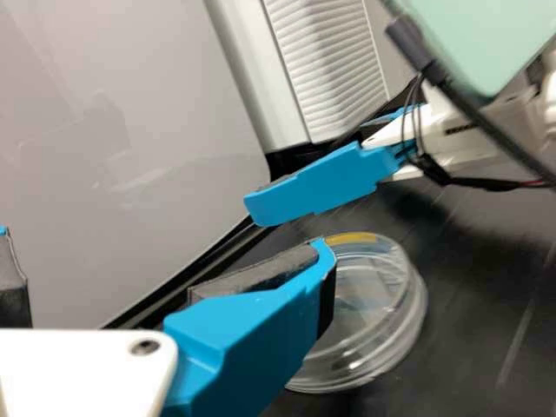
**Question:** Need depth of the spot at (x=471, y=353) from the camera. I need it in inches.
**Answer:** 6.2 in

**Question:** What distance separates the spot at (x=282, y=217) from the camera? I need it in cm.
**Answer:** 26.8 cm

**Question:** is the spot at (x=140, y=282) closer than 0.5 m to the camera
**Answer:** yes

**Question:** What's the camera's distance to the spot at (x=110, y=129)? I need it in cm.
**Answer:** 28.8 cm

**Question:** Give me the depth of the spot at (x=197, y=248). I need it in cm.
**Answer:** 33.5 cm

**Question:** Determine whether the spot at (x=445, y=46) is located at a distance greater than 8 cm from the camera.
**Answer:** yes

